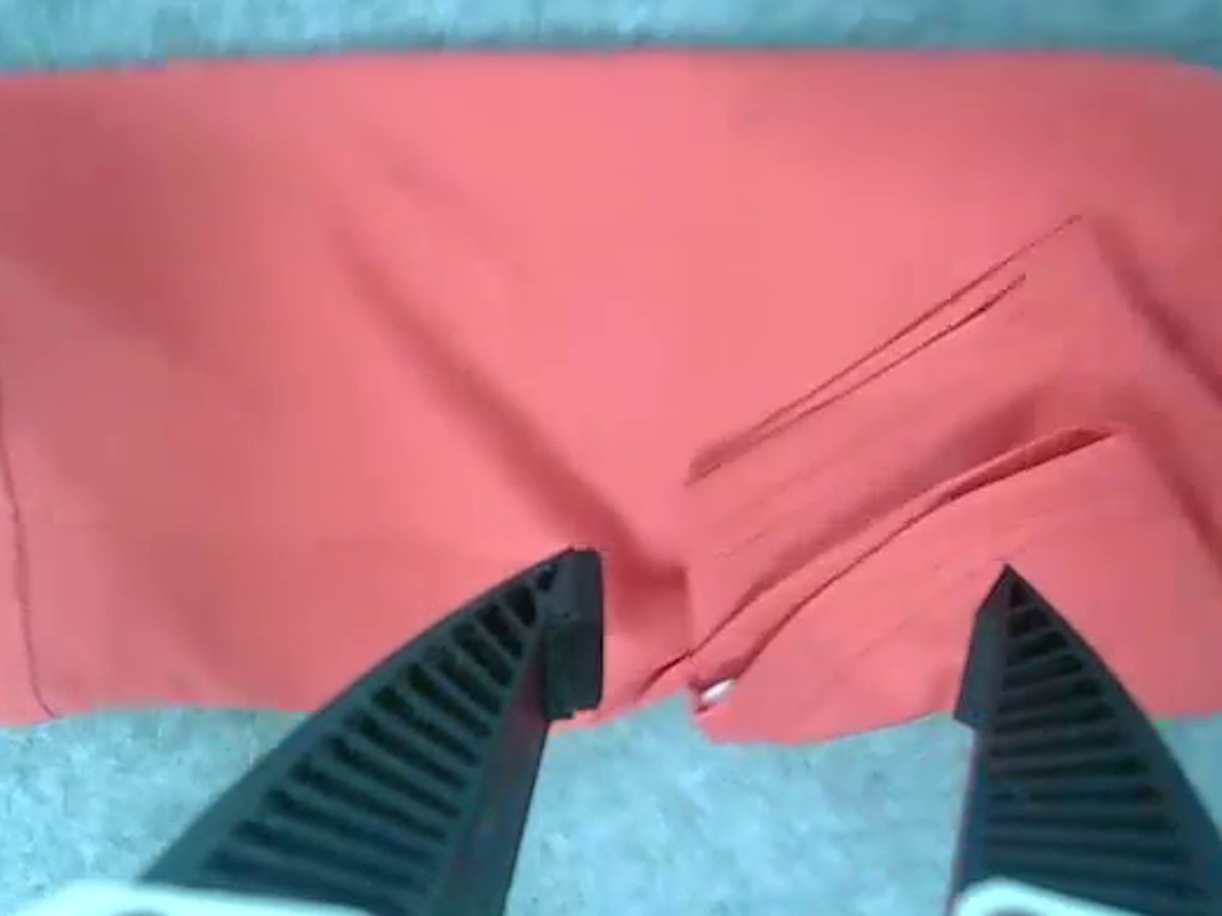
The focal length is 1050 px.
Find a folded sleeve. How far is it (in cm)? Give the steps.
Location: (933, 438)
Edges: (651, 52), (651, 699)
Size in pixels = 699 - 52 = 647 px
Actual size ≈ 13.9 cm
Depth = focal length * actual size / size in pixels = 1050 * 13.9 / 647 = 22.6 cm
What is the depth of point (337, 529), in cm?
25.4
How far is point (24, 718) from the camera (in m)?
0.26
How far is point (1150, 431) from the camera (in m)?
0.20
